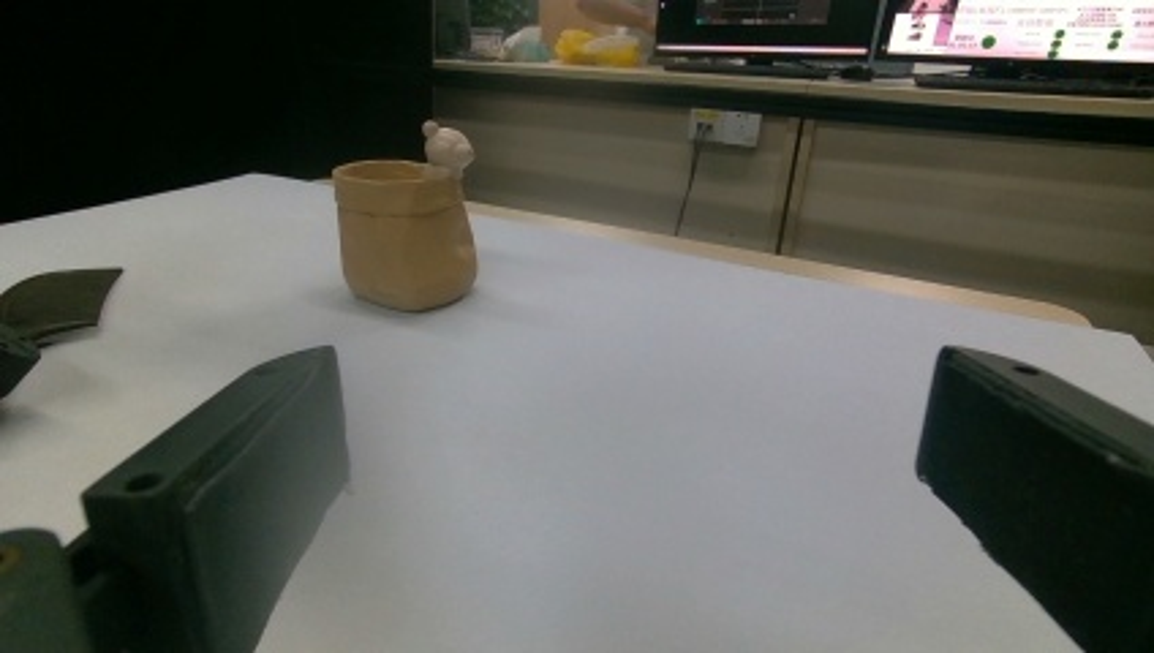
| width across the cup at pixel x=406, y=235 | 7.6 cm |
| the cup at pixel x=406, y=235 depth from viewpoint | 33.8 cm |
